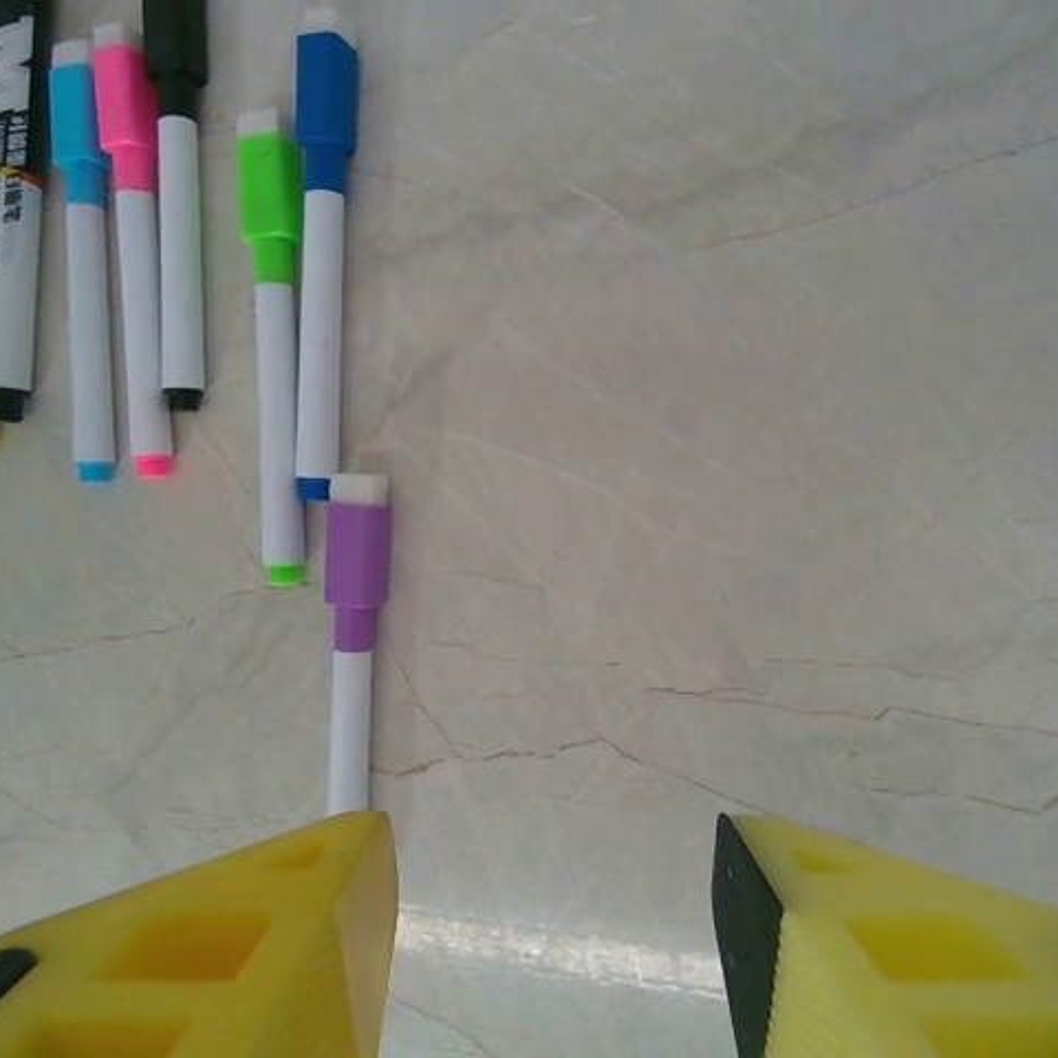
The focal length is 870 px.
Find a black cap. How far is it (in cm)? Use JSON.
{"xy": [173, 45], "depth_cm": 21.2}
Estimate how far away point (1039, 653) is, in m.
0.169
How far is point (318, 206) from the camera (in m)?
0.202
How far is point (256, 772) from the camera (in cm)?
22.2
